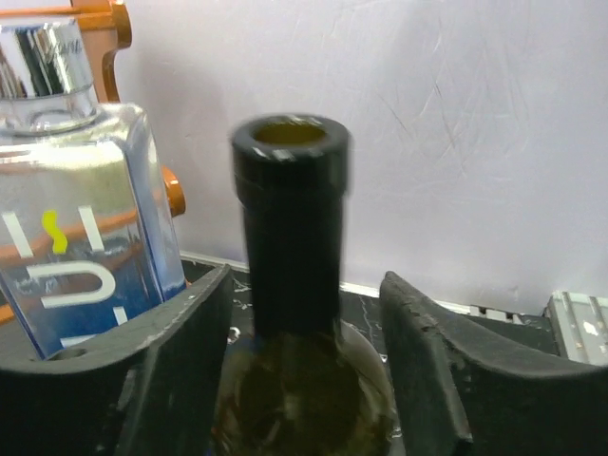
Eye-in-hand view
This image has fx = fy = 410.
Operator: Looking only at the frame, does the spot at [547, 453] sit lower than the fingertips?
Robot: Yes
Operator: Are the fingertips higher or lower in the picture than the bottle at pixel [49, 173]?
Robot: Lower
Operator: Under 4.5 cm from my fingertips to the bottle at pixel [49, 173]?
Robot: No
